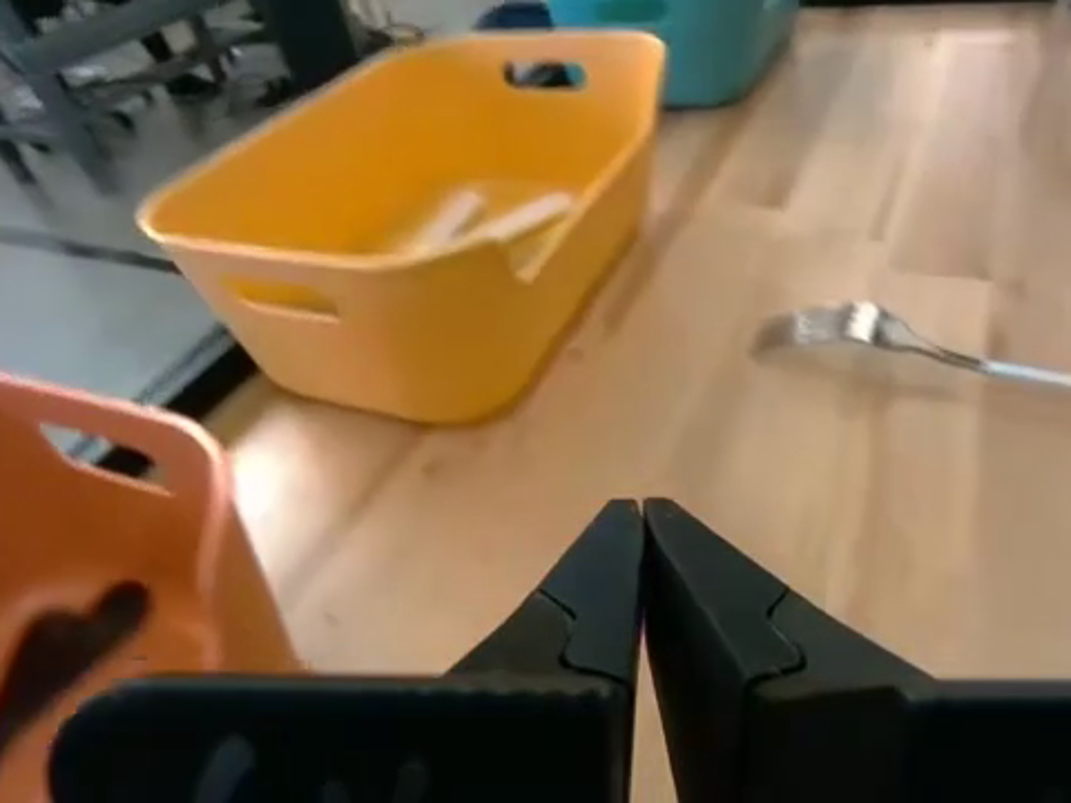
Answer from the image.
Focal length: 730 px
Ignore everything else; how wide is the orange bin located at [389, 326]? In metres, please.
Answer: 0.201 metres.
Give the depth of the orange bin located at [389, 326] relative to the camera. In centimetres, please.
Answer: 22.3 centimetres.
